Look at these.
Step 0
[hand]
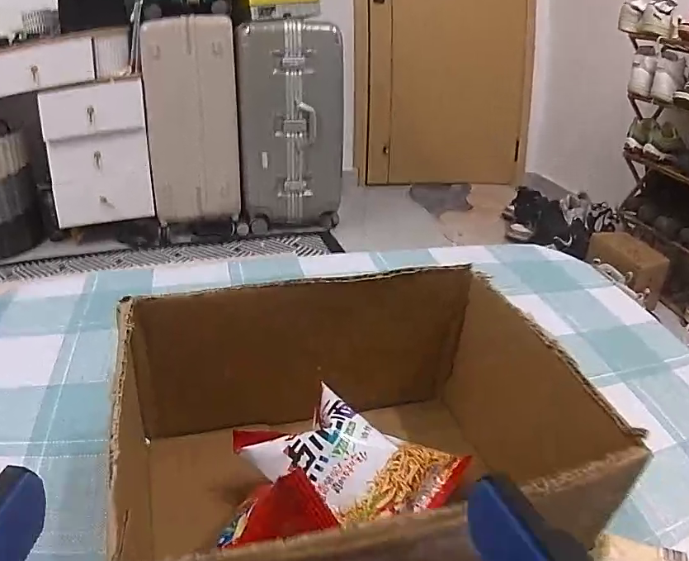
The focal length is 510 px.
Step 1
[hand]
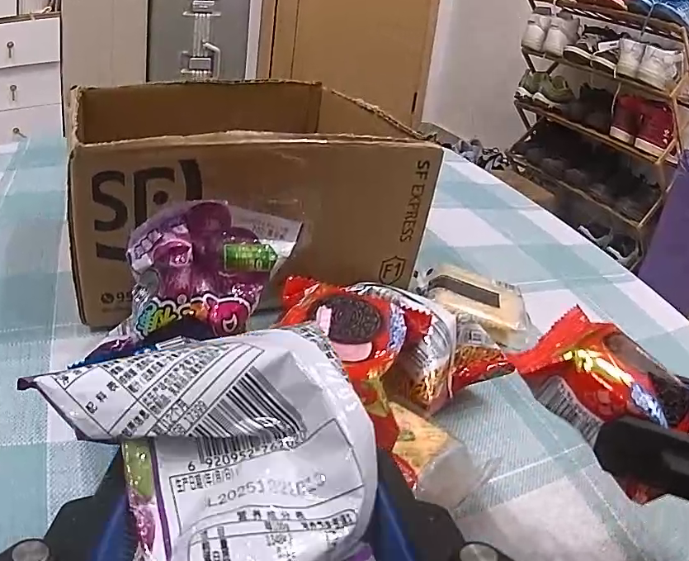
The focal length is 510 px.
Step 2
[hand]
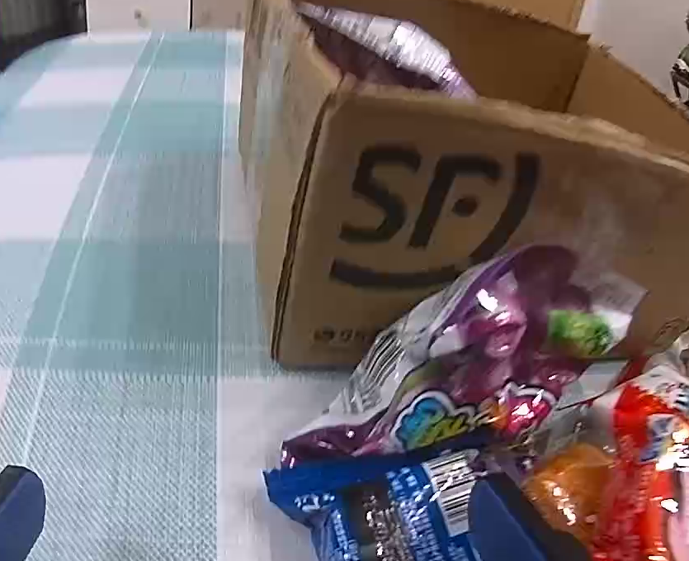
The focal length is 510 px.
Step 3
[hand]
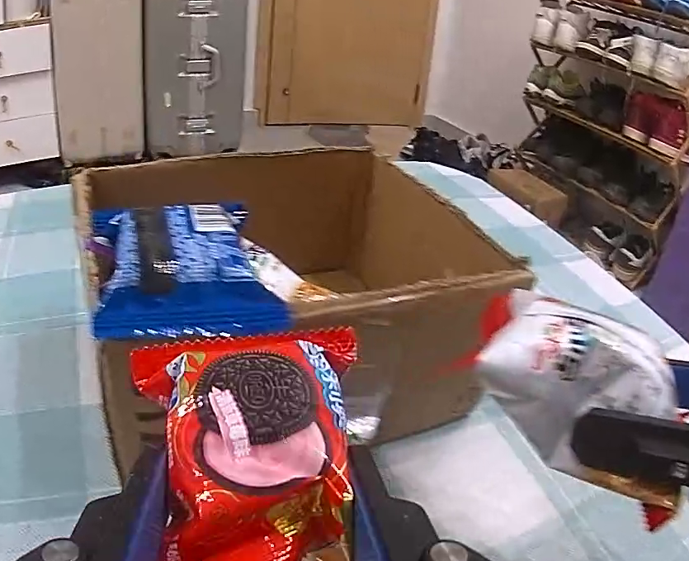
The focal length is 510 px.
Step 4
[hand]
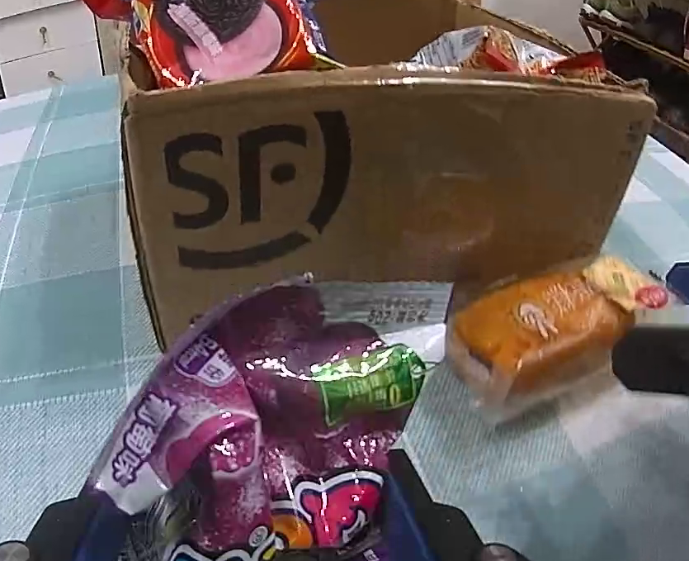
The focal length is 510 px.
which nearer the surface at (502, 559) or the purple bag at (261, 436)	The surface at (502, 559)
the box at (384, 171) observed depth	0.18 m
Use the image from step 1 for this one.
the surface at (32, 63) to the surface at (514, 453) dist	2.02 m
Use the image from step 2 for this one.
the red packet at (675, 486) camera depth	0.12 m
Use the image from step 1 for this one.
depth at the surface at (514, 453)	0.28 m
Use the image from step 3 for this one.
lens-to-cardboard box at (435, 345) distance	0.27 m
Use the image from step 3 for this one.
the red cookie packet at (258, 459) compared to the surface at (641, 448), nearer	The red cookie packet at (258, 459)
